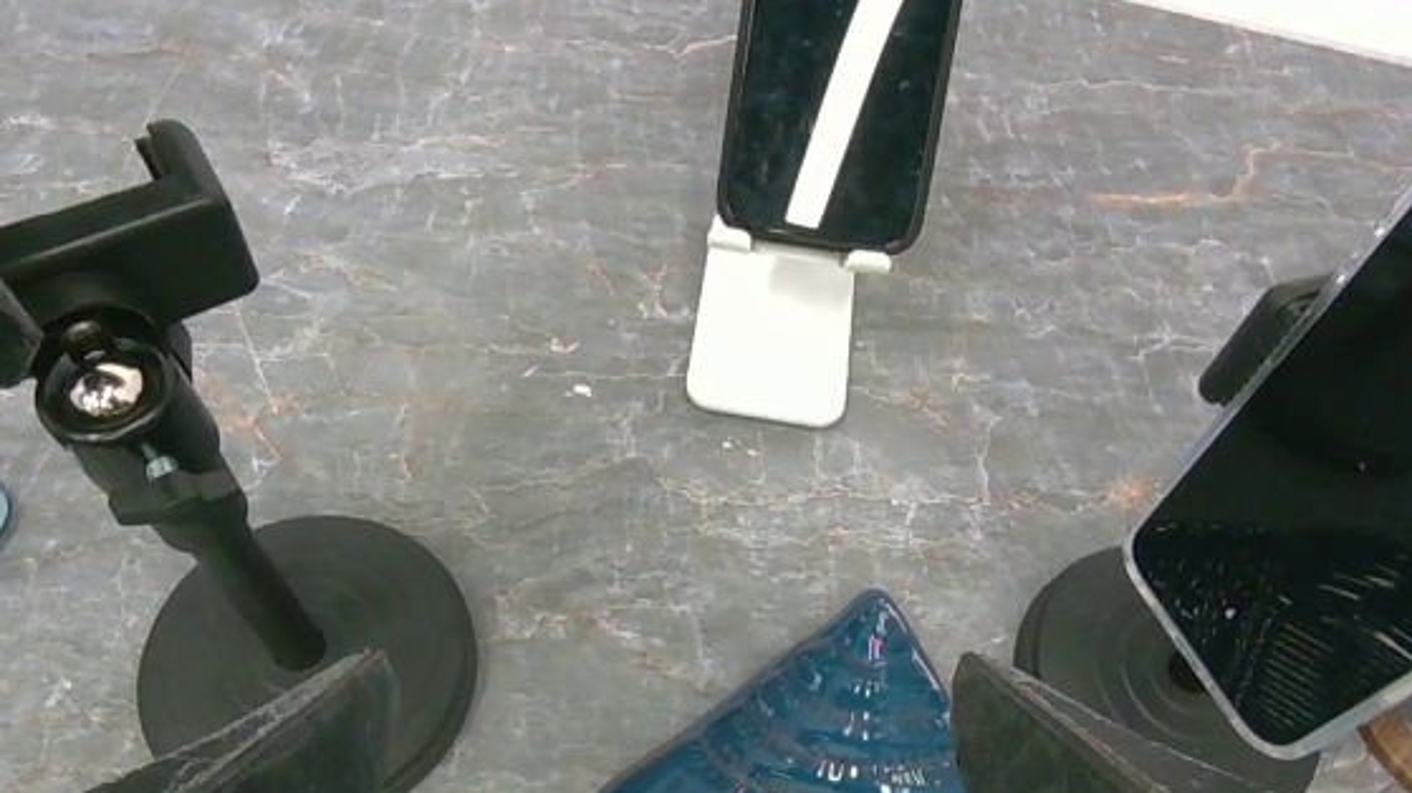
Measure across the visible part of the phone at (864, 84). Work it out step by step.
Physical size: about 7.3 cm
Edge pixels: (735, 65), (942, 97)
Apparent size = sqrt((942 - 735)^2 + (97 - 65)^2) = 209 px
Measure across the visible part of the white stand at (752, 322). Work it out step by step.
Physical size: about 6.7 cm
Edge pixels: (697, 310), (850, 343)
Apparent size = sqrt((850 - 697)^2 + (343 - 310)^2) = 157 px
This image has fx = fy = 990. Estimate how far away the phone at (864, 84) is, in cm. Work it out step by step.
Depth = focal length * physical size / apparent size = 990 * 7.3 / 209 = 34.6 cm
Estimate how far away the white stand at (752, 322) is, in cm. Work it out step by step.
Depth = focal length * physical size / apparent size = 990 * 6.7 / 157 = 42.2 cm
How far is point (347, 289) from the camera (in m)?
0.422
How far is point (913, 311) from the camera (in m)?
0.442
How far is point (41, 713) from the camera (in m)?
0.332
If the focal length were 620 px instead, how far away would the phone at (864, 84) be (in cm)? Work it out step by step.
Depth = focal length * physical size / apparent size = 620 * 7.3 / 209 = 21.7 cm
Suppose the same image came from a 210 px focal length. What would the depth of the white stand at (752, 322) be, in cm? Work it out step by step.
Depth = focal length * physical size / apparent size = 210 * 6.7 / 157 = 9.0 cm
